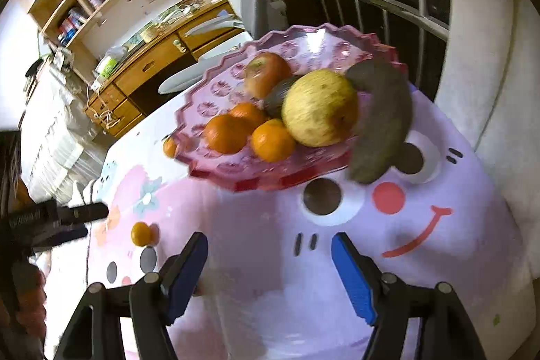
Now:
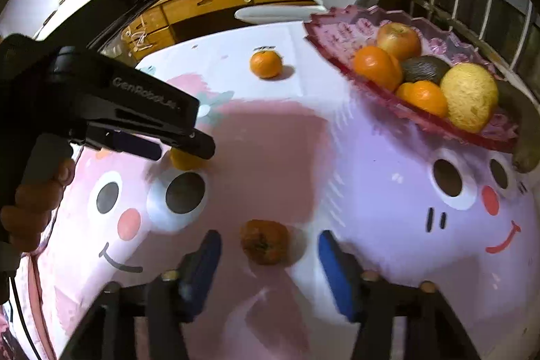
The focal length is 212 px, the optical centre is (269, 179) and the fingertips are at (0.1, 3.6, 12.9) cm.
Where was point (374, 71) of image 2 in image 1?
[215, 142]
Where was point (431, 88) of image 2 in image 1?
[267, 130]
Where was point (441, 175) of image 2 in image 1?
[313, 196]
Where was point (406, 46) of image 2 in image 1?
[266, 78]
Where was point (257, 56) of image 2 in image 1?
[165, 144]
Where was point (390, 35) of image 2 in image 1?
[253, 73]
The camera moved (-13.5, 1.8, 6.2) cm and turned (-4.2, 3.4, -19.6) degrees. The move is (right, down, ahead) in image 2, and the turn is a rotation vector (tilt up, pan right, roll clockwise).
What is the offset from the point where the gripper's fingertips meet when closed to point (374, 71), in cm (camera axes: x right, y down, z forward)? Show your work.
In image 1: (215, 142)
Lens distortion: too large to triangulate
Estimated depth ≈ 14.0 cm
Right of the camera ≈ 8.6 cm
Down from the camera ≈ -8.7 cm
Offset = (right, down, depth) − fingertips = (8.6, -8.7, 14.0) − (0.1, 3.6, 12.9) = (8.5, -12.3, 1.1) cm
If I closed now, would that point be between the fingertips? no
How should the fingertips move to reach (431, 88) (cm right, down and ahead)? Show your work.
In image 1: (267, 130)
Lens distortion: too large to triangulate
Estimated depth ≈ 12.8 cm
Right of the camera ≈ 13.8 cm
Down from the camera ≈ -7.7 cm
Offset = (right, down, depth) − fingertips = (13.8, -7.7, 12.8) − (0.1, 3.6, 12.9) = (13.7, -11.3, -0.1) cm
If I closed now, would that point be between the fingertips? no
